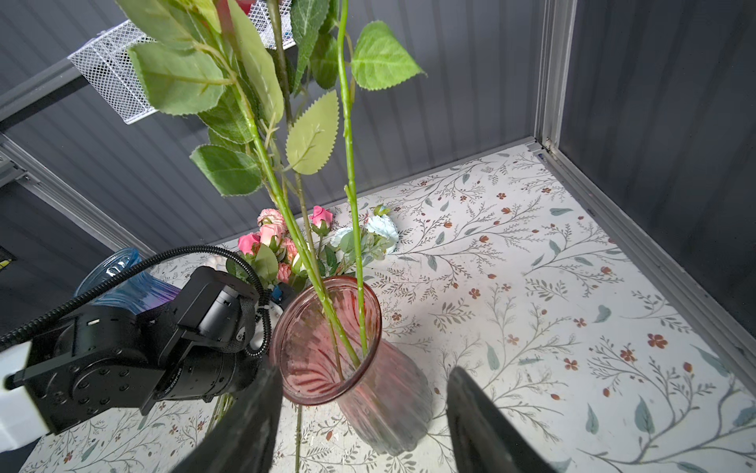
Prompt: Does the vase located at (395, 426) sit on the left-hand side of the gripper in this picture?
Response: no

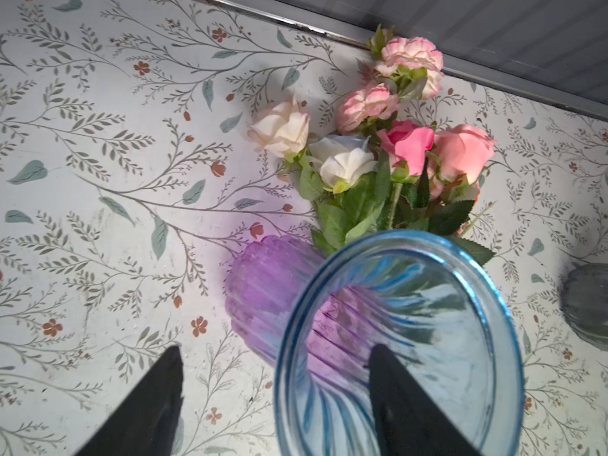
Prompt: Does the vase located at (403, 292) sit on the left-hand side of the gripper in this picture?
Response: no

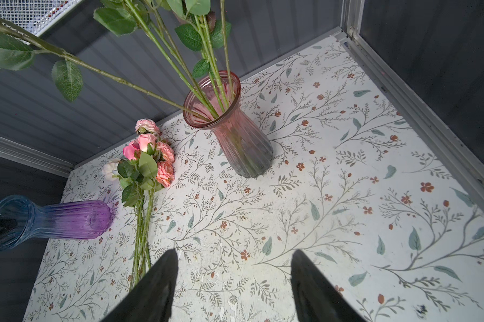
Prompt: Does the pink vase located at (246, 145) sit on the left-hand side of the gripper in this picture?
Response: no

